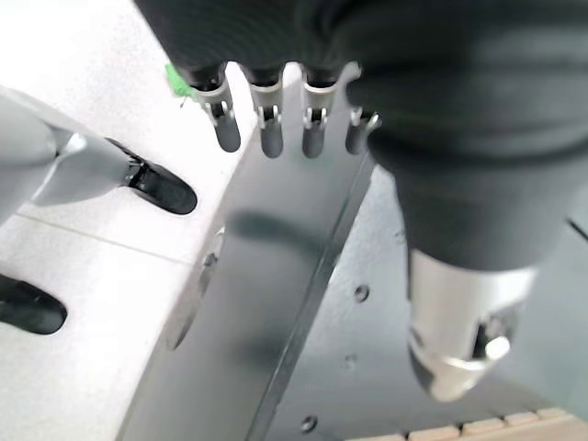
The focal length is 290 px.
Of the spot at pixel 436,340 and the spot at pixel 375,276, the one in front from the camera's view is the spot at pixel 436,340.
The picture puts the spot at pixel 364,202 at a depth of 0.17 meters.
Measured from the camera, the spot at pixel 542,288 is 0.27 meters away.
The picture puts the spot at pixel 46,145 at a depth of 0.25 meters.
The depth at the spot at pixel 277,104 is 0.15 meters.
